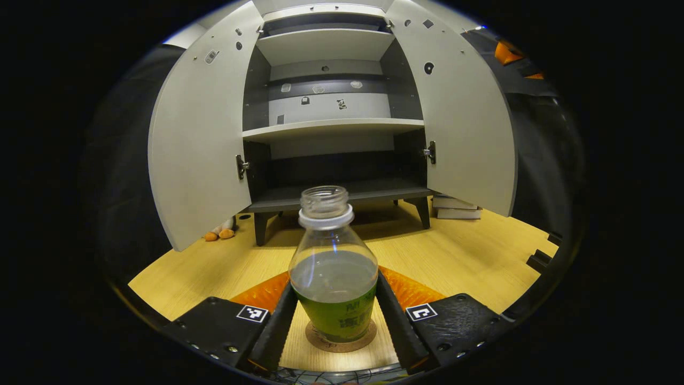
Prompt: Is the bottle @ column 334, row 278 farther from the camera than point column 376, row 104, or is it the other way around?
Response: point column 376, row 104

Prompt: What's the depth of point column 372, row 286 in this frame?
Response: 10.1 cm

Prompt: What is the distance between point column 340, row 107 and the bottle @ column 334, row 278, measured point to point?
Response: 64.2 cm

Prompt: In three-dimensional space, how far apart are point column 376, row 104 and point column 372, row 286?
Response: 68.4 cm

